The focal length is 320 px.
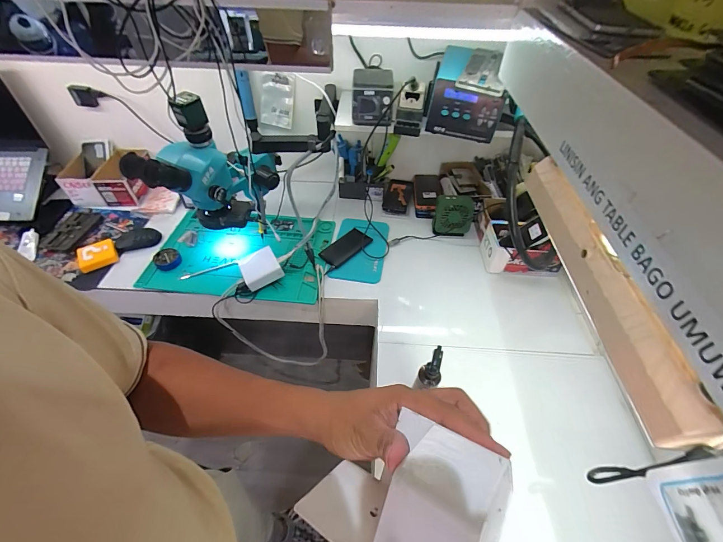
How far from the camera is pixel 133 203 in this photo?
93.1 centimetres

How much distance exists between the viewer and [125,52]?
0.508 metres

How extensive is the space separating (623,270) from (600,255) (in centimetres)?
2.3

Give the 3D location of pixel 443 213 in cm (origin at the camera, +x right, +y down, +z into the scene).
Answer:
(22.1, -15.6, 86.6)

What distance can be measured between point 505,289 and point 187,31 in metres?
0.843

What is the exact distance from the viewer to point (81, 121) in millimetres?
879

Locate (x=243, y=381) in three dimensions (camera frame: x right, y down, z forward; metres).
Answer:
(-0.126, 0.117, 0.344)

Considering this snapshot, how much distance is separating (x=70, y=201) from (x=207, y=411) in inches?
38.12

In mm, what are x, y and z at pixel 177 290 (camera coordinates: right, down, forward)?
(-439, 47, 769)

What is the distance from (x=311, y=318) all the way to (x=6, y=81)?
0.915 m

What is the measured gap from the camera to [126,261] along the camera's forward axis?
31.99 inches

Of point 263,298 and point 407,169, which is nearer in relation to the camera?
point 263,298

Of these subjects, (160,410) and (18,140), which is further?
(18,140)

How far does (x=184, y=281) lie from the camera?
2.570 ft

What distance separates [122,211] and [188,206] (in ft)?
0.580

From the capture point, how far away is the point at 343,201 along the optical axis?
1038 mm

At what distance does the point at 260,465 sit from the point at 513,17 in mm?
1469

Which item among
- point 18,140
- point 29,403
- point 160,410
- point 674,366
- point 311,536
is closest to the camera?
point 29,403

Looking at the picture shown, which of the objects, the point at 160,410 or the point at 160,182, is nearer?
the point at 160,410

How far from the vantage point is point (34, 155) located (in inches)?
34.11

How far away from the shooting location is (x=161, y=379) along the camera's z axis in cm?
33.5

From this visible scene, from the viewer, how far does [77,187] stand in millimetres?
868

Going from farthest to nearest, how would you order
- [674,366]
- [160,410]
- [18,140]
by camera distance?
[18,140], [160,410], [674,366]
